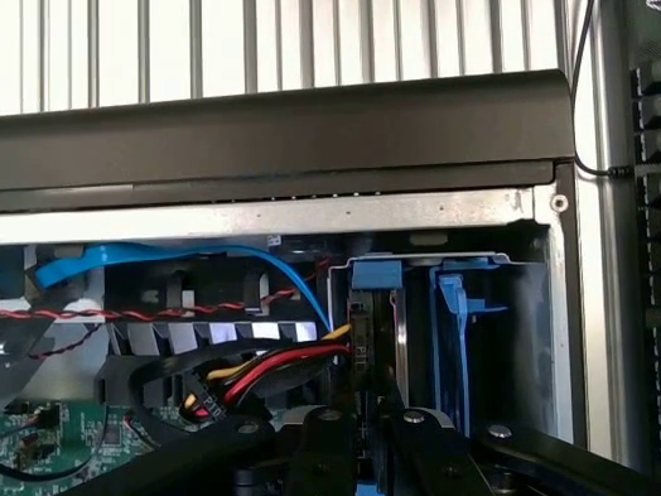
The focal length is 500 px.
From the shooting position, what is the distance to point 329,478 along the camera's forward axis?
0.08 m

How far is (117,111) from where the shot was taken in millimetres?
169

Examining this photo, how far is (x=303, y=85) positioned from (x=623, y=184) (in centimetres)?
21.3

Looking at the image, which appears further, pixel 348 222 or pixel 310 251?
pixel 310 251

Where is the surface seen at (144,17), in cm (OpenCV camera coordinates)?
(-13.6, -16.9, 35.7)

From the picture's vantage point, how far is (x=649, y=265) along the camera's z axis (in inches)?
11.14

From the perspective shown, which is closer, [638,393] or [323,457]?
[323,457]

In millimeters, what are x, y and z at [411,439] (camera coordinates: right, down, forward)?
(16, 39, 101)

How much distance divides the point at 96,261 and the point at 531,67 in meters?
0.29

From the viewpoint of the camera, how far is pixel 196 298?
228mm

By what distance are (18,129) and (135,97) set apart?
7.85 inches

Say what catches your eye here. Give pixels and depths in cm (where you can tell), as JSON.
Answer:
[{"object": "disk", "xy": [374, 340], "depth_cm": 17.0}, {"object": "blue cable", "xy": [260, 255]}]

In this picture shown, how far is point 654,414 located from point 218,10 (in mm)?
378

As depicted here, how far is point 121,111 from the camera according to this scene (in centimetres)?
16.9

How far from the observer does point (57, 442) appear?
12.99 inches

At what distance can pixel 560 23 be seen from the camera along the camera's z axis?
319 mm

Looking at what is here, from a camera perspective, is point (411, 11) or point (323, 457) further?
point (411, 11)

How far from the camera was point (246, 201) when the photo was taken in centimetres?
15.9
